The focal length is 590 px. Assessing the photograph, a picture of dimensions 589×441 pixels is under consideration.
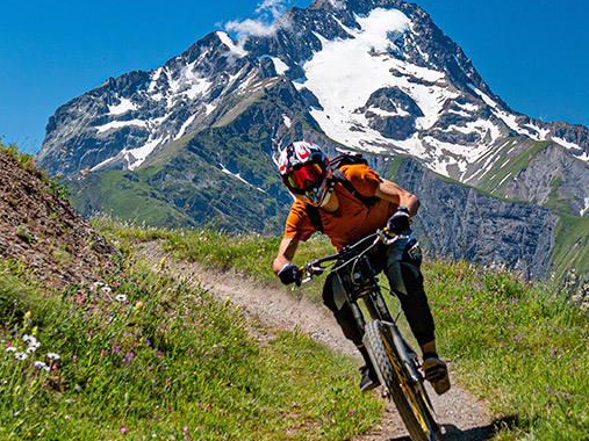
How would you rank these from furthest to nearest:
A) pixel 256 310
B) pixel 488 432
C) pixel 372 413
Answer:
pixel 256 310 > pixel 372 413 > pixel 488 432

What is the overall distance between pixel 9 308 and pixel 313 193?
149 inches

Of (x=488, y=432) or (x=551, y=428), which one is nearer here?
(x=551, y=428)

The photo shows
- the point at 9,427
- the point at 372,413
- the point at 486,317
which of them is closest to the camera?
the point at 9,427

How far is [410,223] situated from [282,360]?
18.3 ft

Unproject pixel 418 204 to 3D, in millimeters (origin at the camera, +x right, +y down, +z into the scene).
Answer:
(1412, -186, 7144)

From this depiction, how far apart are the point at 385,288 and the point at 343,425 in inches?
305

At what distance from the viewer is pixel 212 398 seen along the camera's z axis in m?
7.63

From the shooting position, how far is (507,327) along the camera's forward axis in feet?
38.0

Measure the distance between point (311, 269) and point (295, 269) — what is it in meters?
0.24

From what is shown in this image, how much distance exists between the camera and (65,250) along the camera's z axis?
960 cm

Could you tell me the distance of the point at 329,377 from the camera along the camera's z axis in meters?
10.4

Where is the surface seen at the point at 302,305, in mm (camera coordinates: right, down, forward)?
(155, 2290, 16088)

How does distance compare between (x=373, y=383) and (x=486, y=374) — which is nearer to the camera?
(x=373, y=383)

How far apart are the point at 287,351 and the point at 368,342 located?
5776 mm

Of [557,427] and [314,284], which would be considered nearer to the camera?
[557,427]

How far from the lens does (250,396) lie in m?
8.35

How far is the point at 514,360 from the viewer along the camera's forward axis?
9.48 meters

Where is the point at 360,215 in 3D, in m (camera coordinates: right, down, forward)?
(0.73, -0.06, 6.92)

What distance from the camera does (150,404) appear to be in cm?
657

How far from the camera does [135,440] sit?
216 inches

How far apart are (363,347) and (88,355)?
125 inches

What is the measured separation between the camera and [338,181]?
22.3 feet
